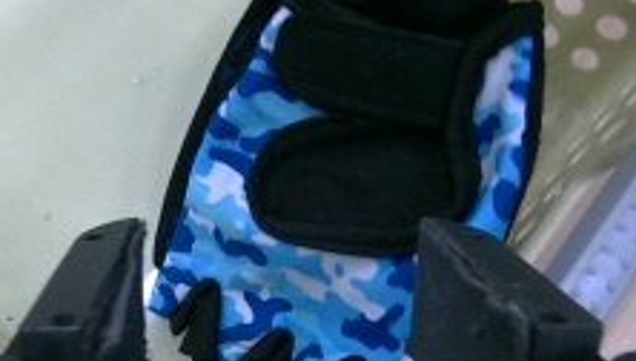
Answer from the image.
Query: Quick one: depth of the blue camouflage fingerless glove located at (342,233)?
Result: The camera is 15.4 centimetres from the blue camouflage fingerless glove located at (342,233).
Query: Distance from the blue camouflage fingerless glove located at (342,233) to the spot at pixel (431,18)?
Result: About 5.5 centimetres, straight-line.
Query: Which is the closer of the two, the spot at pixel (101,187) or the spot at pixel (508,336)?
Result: Looks like the spot at pixel (508,336).
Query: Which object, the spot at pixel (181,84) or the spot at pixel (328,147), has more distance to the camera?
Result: The spot at pixel (181,84) lies farther out.
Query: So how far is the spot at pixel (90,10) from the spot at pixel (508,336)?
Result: 21.9 centimetres
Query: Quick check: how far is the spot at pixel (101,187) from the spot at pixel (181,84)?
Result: approx 5.0 centimetres
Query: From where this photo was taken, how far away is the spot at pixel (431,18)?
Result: It's roughly 15.5 centimetres from the lens.
